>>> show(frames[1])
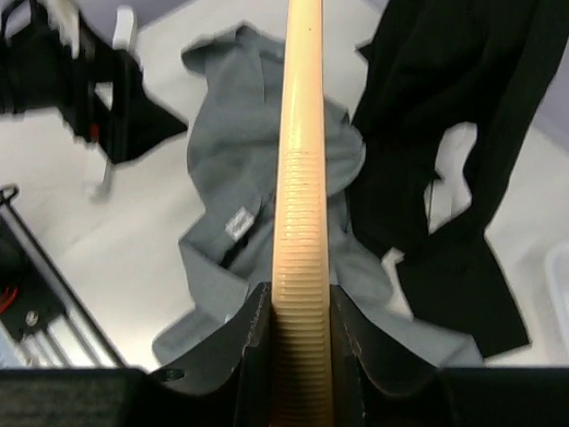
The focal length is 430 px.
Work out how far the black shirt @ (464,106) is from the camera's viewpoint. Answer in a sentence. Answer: The depth is 0.404 m.
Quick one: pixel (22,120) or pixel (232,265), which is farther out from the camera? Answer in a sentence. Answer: Pixel (22,120) is further.
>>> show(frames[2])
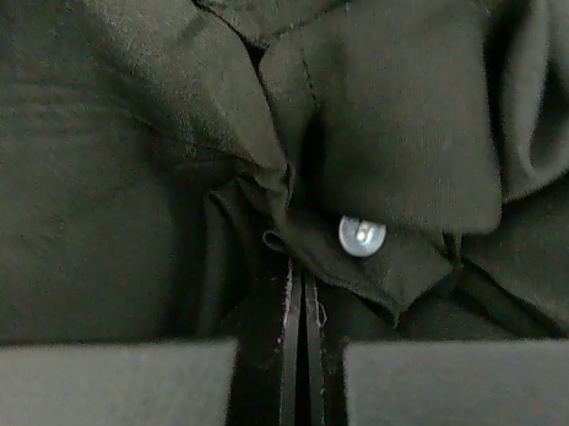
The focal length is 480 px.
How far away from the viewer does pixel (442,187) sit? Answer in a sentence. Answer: The camera is 0.099 m from pixel (442,187).
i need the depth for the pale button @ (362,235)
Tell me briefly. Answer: Looks like 0.109 m.
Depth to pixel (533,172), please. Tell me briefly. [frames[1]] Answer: 0.650 m, roughly.
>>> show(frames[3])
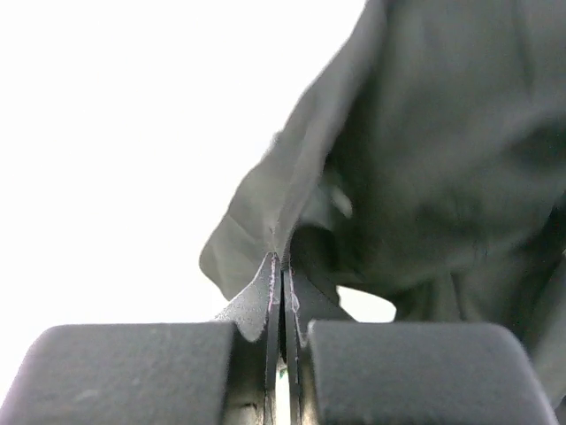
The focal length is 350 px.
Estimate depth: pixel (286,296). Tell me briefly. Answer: Estimated at 0.099 m.
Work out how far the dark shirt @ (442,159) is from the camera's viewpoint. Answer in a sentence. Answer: That's 0.197 m.
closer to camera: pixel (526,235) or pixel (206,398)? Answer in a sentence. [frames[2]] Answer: The closer one is pixel (206,398).
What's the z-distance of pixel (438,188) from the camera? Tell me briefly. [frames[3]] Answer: About 0.201 m from the camera.
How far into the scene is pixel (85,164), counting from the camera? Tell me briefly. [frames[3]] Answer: Roughly 0.501 m from the viewpoint.
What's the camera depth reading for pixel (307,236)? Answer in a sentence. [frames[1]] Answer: It's about 0.121 m away.
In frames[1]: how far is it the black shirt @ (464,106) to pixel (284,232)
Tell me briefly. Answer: Roughly 0.349 m in a straight line.
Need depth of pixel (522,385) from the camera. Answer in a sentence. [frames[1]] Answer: Its depth is about 0.032 m.
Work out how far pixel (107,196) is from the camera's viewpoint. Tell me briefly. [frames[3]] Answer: Looks like 0.477 m.
